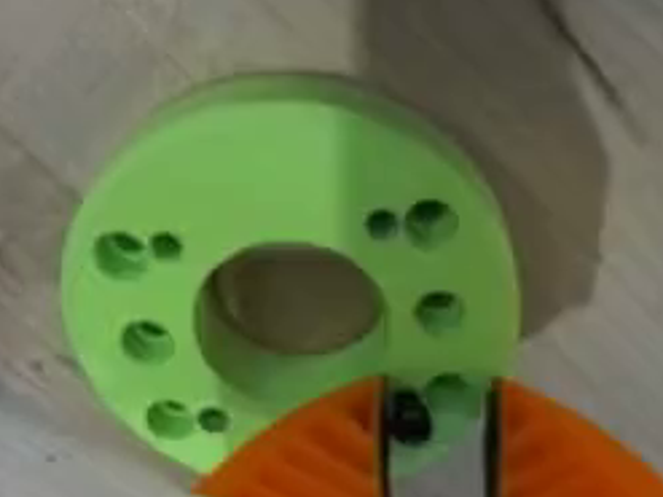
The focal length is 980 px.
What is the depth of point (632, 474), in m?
0.171
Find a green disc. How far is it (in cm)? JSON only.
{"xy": [272, 162], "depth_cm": 17.1}
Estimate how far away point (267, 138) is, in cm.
16.9
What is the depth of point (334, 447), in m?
0.176
